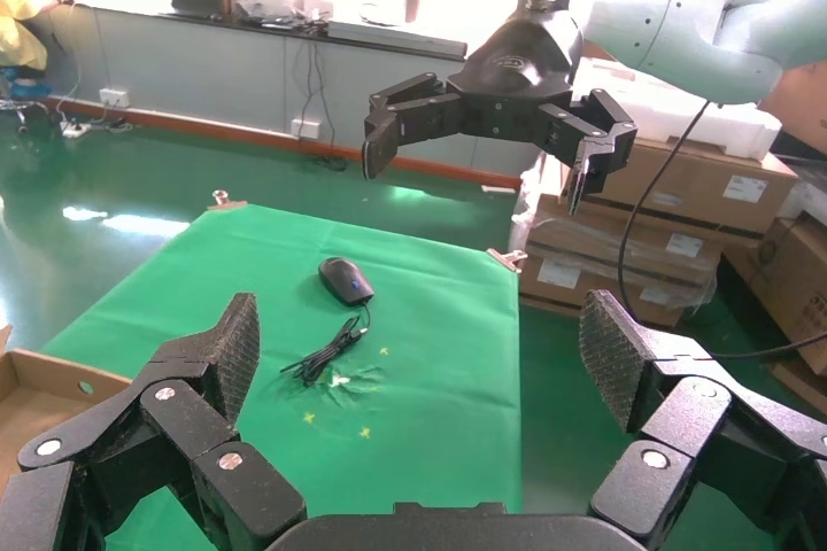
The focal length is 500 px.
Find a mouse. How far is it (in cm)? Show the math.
Position in the image: (345, 280)
Edge pixels: (331, 293), (360, 268)
Size in pixels = sqrt((360 - 331)**2 + (293 - 268)**2) = 38 px
Actual size ~ 6.2 cm
Depth = focal length * actual size / size in pixels = 500 * 6.2 / 38 = 81.6 cm
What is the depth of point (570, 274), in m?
1.869
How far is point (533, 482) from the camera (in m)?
1.401
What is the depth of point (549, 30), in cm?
30.7
